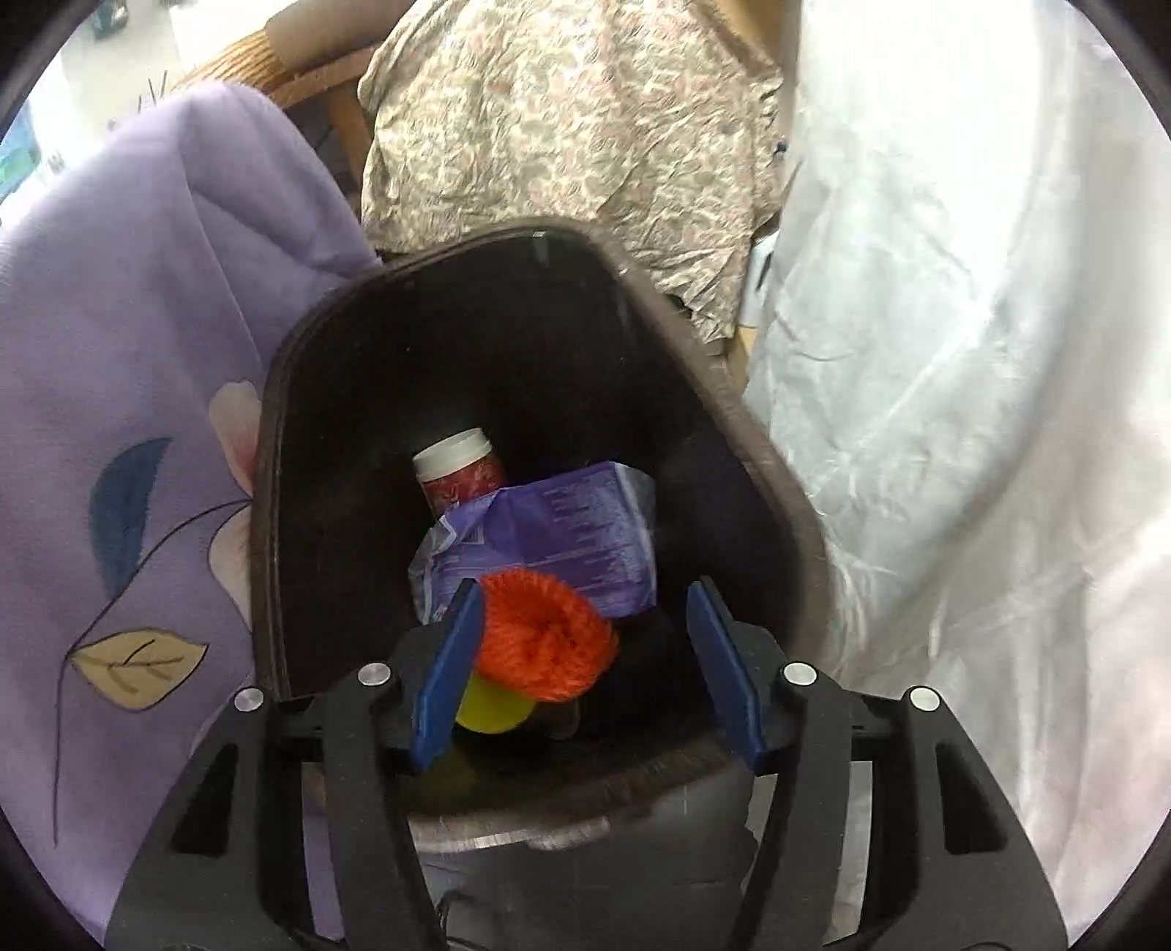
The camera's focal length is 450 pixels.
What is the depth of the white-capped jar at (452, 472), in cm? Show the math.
Real size ≈ 6.2 cm
Edge pixels: (422, 487), (492, 453)
Apparent size = √((492 - 422)² + (487 - 453)²) = 78 px
Depth = focal length × real size / apparent size = 450 × 6.2 / 78 = 35.8 cm
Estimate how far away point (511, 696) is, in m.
0.248
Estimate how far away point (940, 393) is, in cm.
21.1
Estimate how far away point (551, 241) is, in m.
0.252
